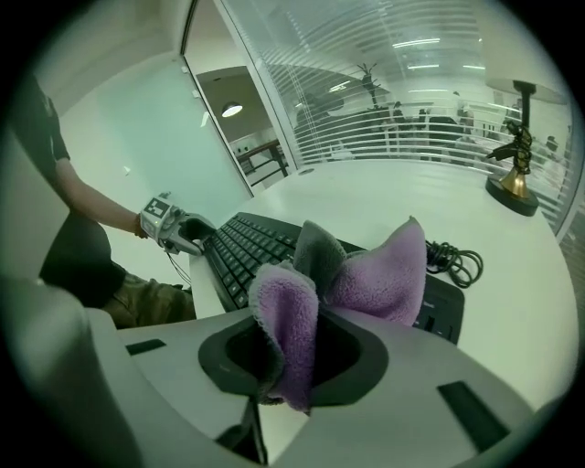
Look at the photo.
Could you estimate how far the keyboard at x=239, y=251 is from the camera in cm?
22.8 cm
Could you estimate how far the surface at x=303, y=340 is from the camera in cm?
7.7 cm
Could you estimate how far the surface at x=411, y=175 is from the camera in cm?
25.6 cm
